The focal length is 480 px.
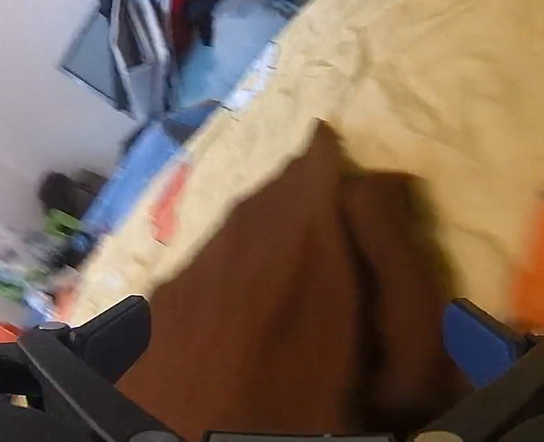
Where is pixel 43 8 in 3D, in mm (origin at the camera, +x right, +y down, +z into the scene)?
(-1241, -1109, 2209)

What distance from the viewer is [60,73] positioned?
2.489 meters

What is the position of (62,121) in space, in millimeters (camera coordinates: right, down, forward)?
(-1285, -587, 2712)

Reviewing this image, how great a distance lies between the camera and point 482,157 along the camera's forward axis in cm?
18.2

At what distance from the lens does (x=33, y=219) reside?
2852 millimetres

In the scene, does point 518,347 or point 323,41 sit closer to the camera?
point 518,347

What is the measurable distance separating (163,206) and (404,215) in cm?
44.7

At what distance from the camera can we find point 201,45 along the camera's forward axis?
1.832 m

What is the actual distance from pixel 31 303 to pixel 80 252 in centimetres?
25.1

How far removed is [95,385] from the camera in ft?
0.240

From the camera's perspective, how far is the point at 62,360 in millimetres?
80

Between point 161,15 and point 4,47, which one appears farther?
point 4,47

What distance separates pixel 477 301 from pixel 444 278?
0.015 m

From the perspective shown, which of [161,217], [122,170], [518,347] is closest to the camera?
[518,347]

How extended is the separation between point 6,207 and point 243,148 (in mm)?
2841

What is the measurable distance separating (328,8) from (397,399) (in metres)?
0.403

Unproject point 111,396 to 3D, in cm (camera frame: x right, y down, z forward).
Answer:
(-2.6, 2.8, 7.1)

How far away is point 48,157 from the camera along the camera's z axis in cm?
287.7

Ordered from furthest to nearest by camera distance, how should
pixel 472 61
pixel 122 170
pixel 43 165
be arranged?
pixel 43 165
pixel 122 170
pixel 472 61

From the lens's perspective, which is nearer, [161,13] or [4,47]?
[161,13]

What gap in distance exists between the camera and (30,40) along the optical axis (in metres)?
2.334

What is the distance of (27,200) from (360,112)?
308.9 centimetres

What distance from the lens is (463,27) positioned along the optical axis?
0.234m
